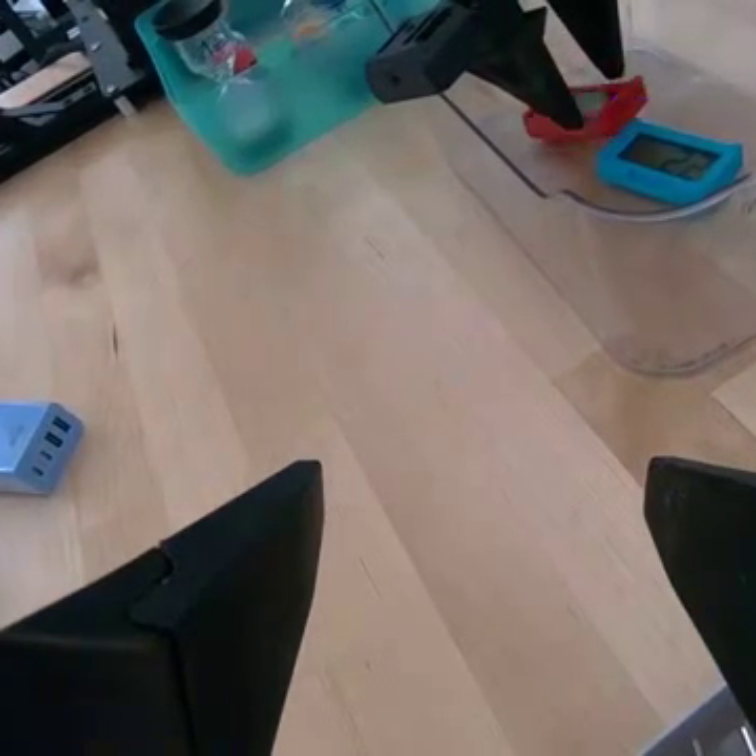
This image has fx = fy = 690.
Input: how far forward must the claw go to be level with the small digital display @ <664, 156>
Report lengths in millimetres.
Output: Roughly 265 mm
Input: Which way should you move, and how far in each direction, so you point directly at the small digital display @ <664, 156>, in millimetres?
Output: 107 mm to the right; 37 mm up
Input: From the jaws, how far left or right is the blue charger @ <9, 454>, in millimetres?
Output: 230 mm to the left
Input: What is the remaining forward travel for the fingers to reach the blue charger @ <9, 454>, in millimetres?
Output: Roughly 220 mm
